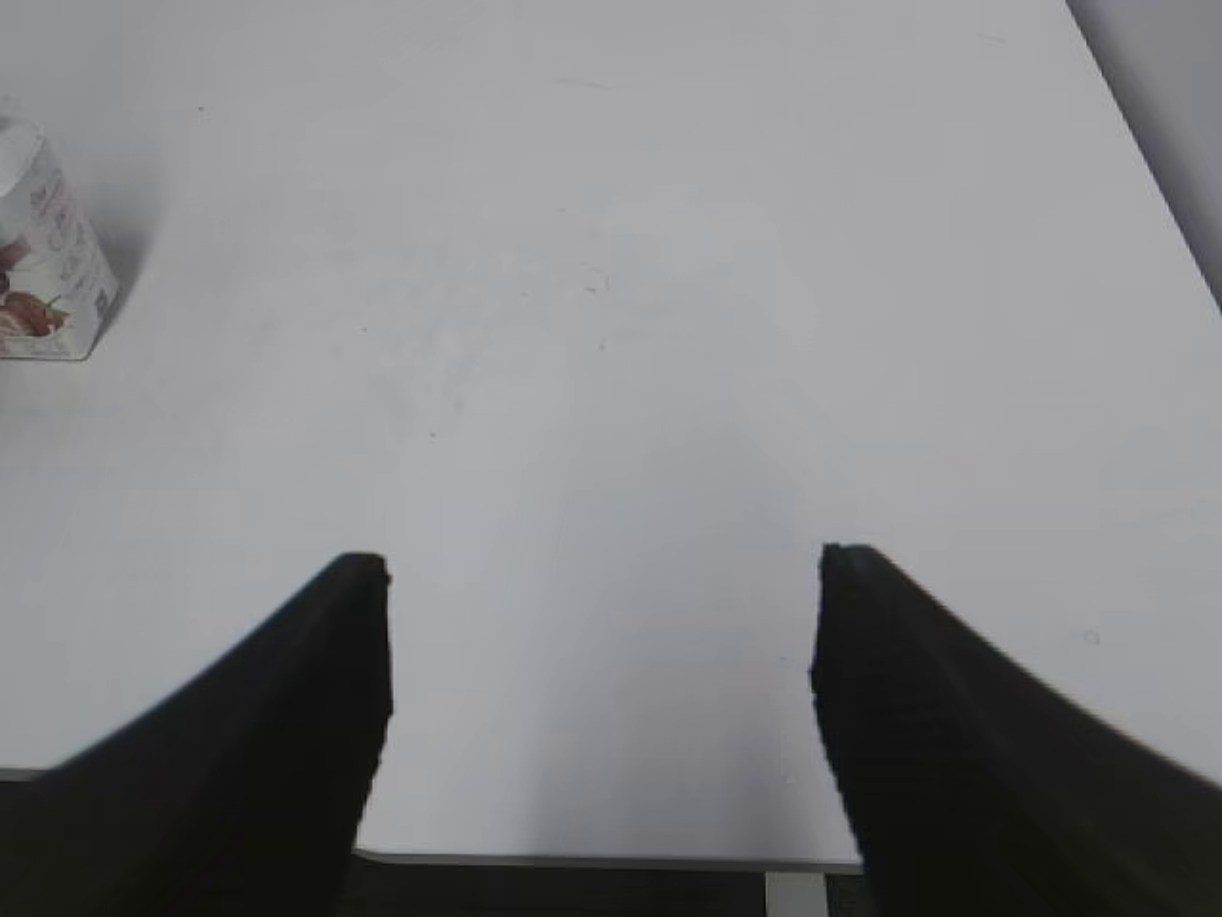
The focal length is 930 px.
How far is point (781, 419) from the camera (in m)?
0.430
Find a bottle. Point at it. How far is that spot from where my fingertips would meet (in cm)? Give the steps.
Where the fingertips would meet: at (606, 620), depth ≈ 12.1 cm
Bottle: at (41, 266), depth ≈ 40.4 cm
Ahead = object depth - fingertip depth = 40.4 - 12.1 = 28.3 cm
Right of the fingertips ≈ -24.4 cm
Down from the fingertips ≈ -9.3 cm
Distance = sqrt(ahead^2 + right^2 + down^2) = sqrt(28.3^2 + (-24.4)^2 + (-9.3)^2) = 38.5 cm
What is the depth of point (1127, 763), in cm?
7.4
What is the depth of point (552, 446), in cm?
41.7
